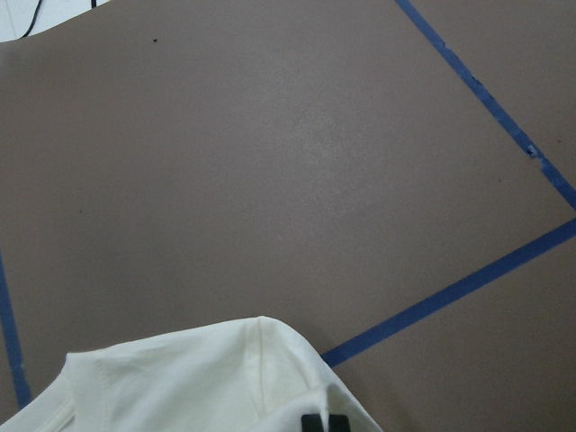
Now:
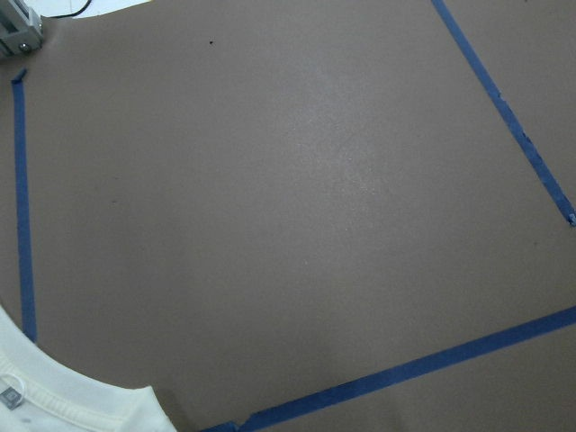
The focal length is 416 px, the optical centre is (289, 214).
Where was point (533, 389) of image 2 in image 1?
[518, 319]
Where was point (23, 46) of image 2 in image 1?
out of view
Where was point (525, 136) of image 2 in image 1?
[474, 79]
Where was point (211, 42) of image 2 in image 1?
[154, 40]
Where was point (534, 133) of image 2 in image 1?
[483, 75]
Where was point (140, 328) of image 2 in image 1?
[126, 329]
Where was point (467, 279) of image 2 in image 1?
[439, 226]
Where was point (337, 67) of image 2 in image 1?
[282, 43]
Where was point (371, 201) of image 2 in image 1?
[334, 167]
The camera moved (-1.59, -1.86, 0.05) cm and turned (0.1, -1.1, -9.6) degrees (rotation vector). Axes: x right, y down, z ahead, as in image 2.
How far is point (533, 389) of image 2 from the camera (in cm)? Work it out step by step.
Match in image 1: (518, 319)
Lens distortion: small
With the camera's turn undone = (518, 319) rotated by (-0.1, 1.1, 9.6) degrees = (507, 359)
Parallax in y = 359 - 389 = -30 px
Pixels from centre = 359 - 214 = 145 px
Depth = (focal length × move down - pixels from centre × move ahead) / parallax = (416 × (-1.86) - 145 × 0.05) / (-30) = (-773.76 - 7.25) / (-30) = -781.01 / (-30) = 26.0 cm
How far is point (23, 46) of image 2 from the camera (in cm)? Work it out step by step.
Match in image 1: out of view, so can't triangulate
Estimated depth ≈ 39.2 cm
